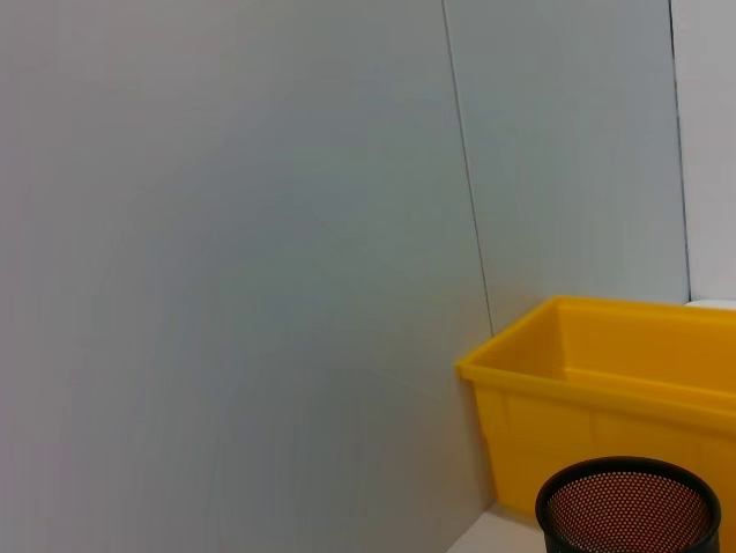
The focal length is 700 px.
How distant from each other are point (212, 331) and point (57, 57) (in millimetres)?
134

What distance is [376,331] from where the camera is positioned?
41.9 cm

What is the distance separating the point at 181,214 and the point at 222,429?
106 mm

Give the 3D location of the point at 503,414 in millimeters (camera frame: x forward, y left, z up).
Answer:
(473, -90, -93)

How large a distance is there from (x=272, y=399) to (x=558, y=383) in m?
0.179

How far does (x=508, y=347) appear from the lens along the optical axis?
513 millimetres

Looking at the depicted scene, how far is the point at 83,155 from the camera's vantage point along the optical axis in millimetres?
281

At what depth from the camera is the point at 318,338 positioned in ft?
1.261

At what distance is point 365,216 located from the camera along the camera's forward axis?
1.333ft

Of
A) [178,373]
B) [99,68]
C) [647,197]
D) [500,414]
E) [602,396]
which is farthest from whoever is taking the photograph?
[647,197]

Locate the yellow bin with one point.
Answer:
(609,382)

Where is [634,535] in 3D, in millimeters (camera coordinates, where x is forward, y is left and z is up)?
(369, -138, -134)

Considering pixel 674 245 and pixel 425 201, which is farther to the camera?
pixel 674 245

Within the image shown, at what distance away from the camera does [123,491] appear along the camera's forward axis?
1.001 ft

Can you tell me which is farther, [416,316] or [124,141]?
[416,316]

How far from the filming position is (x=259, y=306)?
35.3cm

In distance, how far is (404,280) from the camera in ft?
1.432
